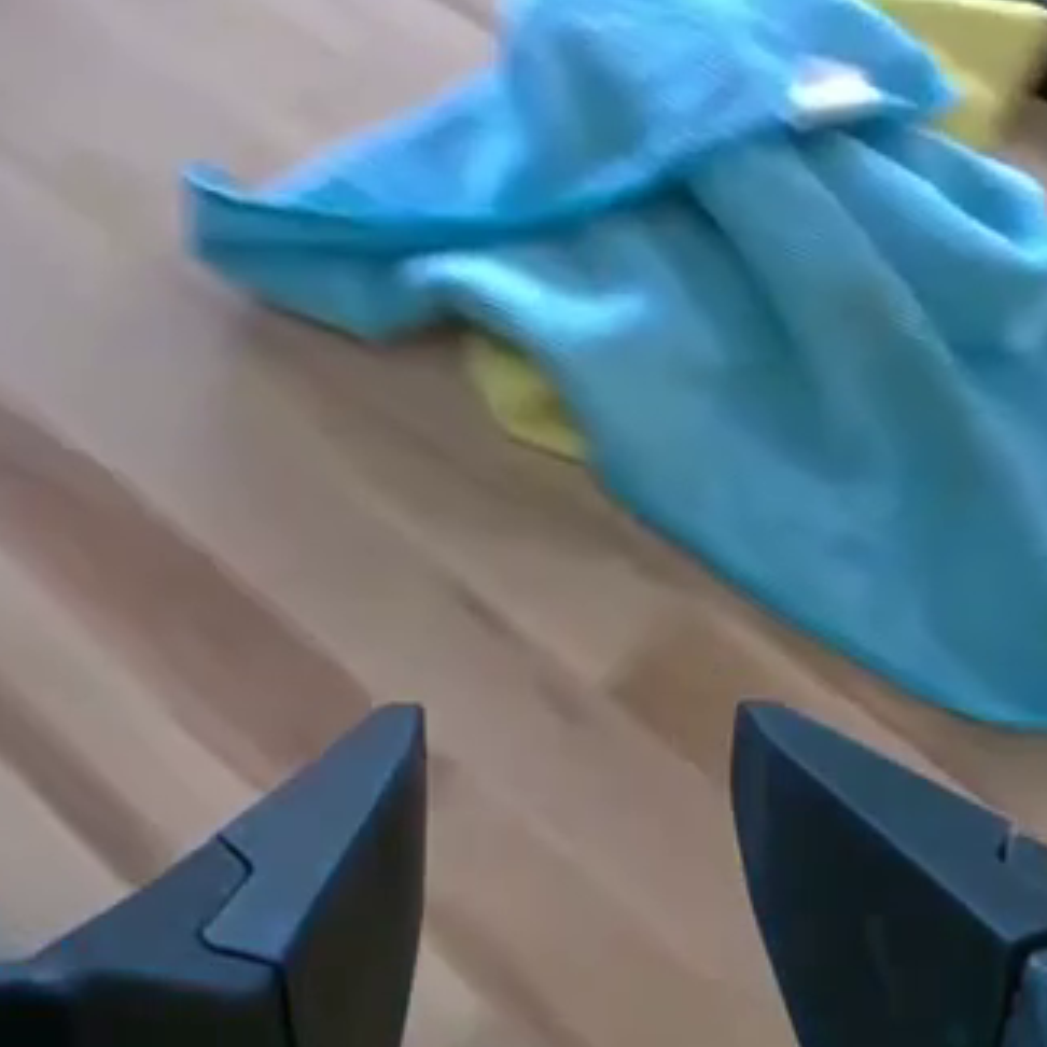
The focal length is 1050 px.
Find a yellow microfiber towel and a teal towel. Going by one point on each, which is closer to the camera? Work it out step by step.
Yellow microfiber towel: pixel (987, 33), depth ≈ 35.2 cm
Teal towel: pixel (786, 285), depth ≈ 31.9 cm
Depths: 31.9 < 35.2
Closer to the camera: teal towel
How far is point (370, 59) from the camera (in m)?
0.408
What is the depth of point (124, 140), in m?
0.401
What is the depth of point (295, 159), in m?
0.392
